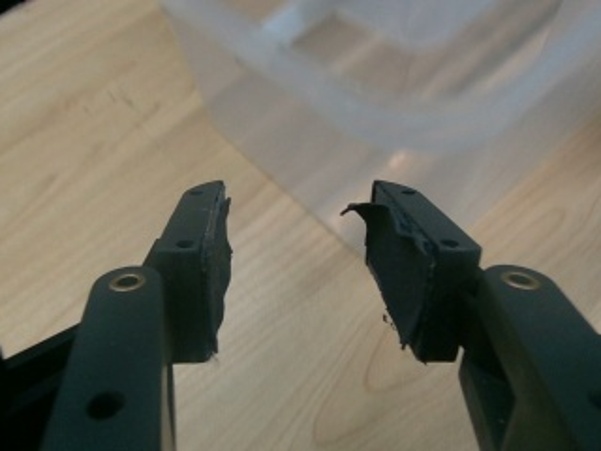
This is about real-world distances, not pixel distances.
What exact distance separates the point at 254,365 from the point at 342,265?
0.206 feet

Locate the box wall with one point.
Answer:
[397,104]

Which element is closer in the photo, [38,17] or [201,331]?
[201,331]

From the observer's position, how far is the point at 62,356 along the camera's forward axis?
6.6cm

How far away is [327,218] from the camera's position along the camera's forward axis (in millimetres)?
214

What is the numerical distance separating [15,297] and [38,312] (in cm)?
2.0

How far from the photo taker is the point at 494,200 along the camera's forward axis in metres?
0.21

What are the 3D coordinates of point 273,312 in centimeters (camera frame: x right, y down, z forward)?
(-1.3, 4.2, 19.3)

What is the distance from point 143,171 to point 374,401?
0.602 ft

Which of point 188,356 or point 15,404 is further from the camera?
point 188,356

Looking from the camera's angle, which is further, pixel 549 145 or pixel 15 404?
pixel 549 145

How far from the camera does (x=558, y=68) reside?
123mm

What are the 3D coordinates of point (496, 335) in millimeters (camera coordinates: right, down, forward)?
(33, 18, 70)

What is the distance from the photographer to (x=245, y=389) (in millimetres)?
177

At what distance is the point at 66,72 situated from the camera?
0.31m

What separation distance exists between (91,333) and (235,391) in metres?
0.13

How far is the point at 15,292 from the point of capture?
0.21 m

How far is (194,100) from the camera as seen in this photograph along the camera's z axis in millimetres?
276
